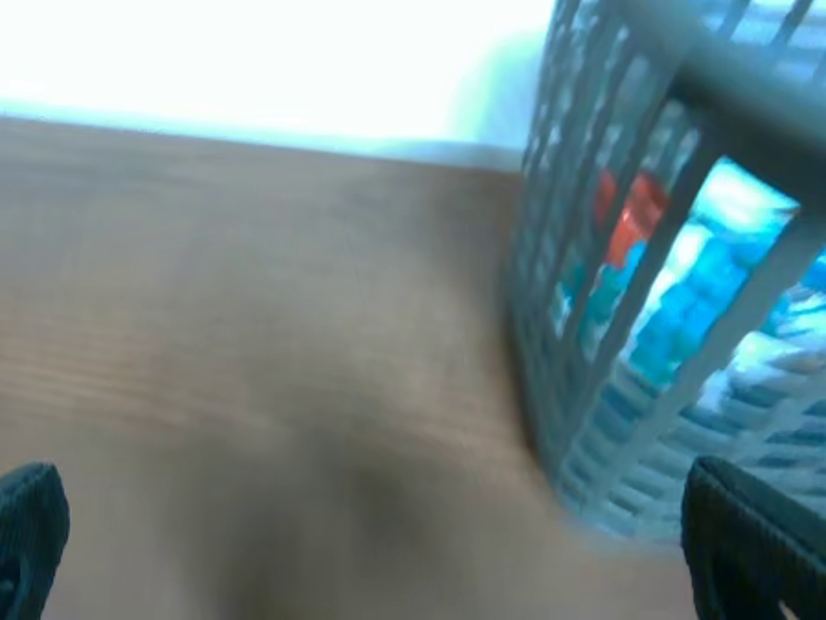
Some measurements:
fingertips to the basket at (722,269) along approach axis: 3.9 in
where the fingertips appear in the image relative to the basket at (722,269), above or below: Below
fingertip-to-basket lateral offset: Right by 4.6 in
